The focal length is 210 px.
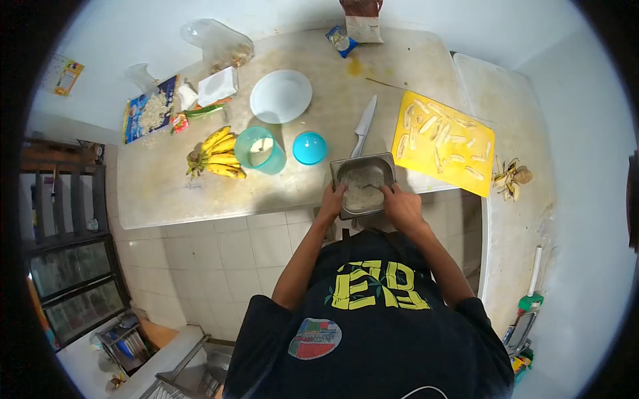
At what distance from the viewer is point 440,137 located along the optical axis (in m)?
0.632

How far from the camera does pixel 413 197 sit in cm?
46.5

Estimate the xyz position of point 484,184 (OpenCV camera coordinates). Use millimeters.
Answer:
(605, -69, 635)

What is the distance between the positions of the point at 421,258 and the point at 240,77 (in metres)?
0.871

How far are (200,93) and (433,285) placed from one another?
958mm

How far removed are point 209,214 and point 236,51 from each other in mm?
650

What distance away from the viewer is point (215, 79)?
585mm

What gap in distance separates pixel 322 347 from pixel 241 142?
1.668 ft

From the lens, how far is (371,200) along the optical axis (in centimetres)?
61.4

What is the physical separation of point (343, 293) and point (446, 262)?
0.244 m

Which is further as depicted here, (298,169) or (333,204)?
(298,169)

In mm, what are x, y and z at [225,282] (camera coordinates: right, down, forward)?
(-811, 619, 1339)

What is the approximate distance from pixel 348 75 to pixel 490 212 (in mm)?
777

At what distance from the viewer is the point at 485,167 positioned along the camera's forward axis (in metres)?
0.627

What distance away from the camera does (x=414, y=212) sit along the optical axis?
1.455ft

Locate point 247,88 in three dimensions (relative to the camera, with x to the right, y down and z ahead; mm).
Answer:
(-314, -433, 643)

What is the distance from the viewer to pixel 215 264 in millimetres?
1321

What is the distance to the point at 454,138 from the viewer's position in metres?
0.627

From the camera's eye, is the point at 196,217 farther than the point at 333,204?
Yes

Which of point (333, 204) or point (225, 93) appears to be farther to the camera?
point (225, 93)

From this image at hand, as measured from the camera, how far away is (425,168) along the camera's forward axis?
2.104ft
